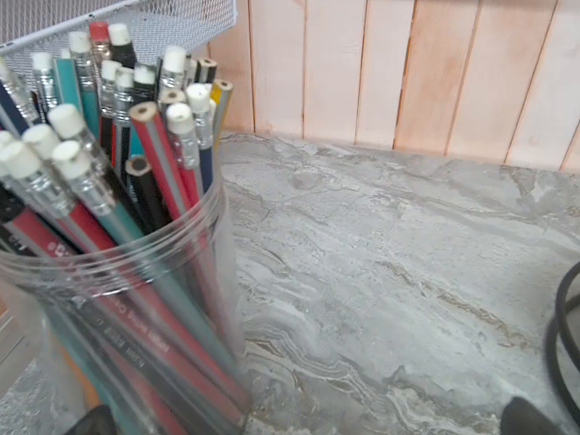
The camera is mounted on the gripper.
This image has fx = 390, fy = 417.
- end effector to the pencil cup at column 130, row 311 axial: 1.7 inches
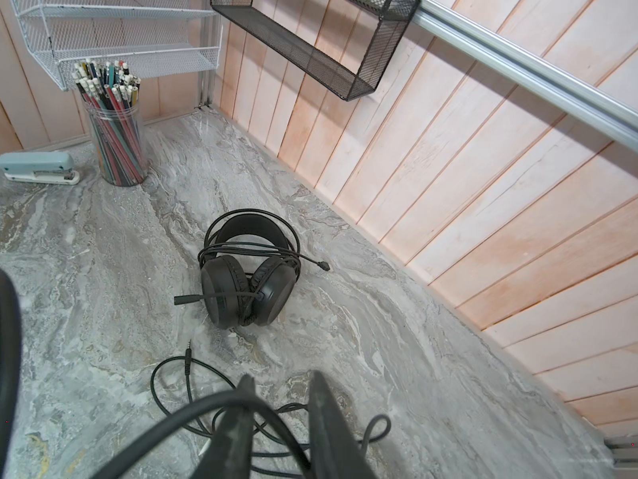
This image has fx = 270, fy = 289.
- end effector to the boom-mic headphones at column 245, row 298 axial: 8.9 inches
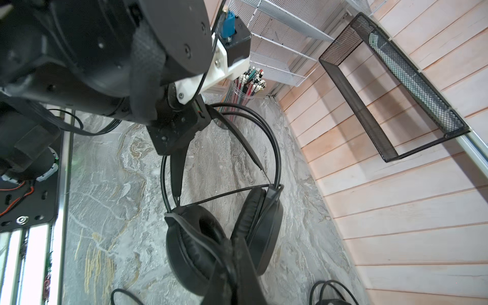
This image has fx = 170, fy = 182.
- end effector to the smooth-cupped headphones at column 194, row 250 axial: 2.5 inches
